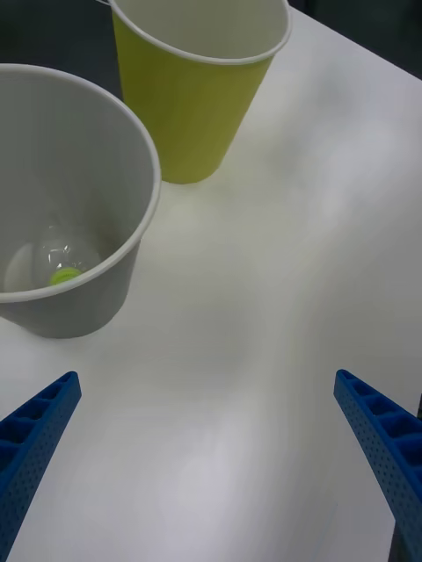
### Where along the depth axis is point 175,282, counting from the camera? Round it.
19 in

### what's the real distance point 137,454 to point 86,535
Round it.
4 in

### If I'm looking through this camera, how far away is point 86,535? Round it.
14 in

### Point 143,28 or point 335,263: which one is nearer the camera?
point 143,28

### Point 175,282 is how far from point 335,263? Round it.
10 in

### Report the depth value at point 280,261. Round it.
21 in

